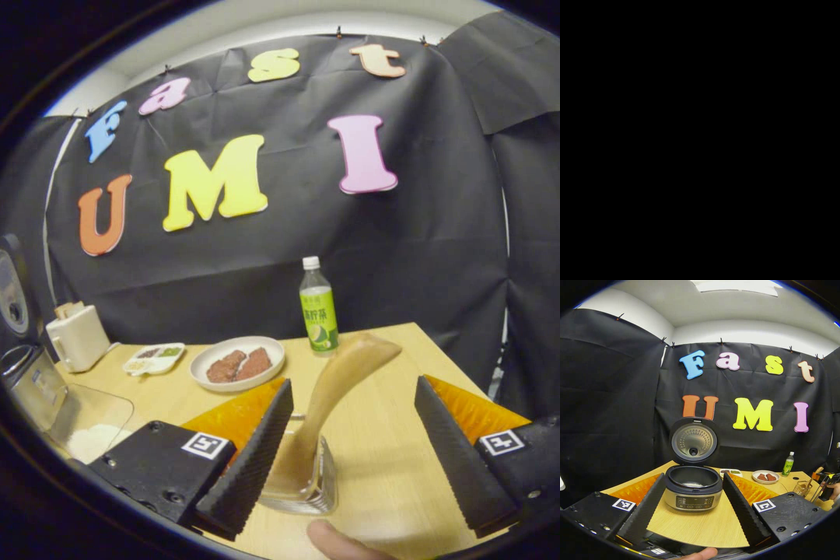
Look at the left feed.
The green bottle at pixel column 318, row 318 is less than 60 centimetres from camera, true? Write 1 for yes and 0 for no. 1
Going by depth from the camera, is the plate at pixel column 236, row 362 the nearer one relative to the surface at column 148, row 249? Write 1 for yes and 0 for no. 1
Please tell me the depth of the small tray at pixel column 155, row 360 as seen from the camera. Report lengths in centimetres. 53
The surface at column 417, row 233 is less than 100 centimetres from camera, true? Write 1 for yes and 0 for no. 1
The surface at column 542, row 169 — depth, in centimetres? 31
Estimate depth: the surface at column 453, row 380. Report lengths in centimetres. 27
I'm trying to figure out if the surface at column 548, row 265 or the surface at column 152, row 342 is closer to the camera. Which? surface at column 548, row 265
Give me the range from the camera to the surface at column 164, row 358. Report lengths in centimetres. 54
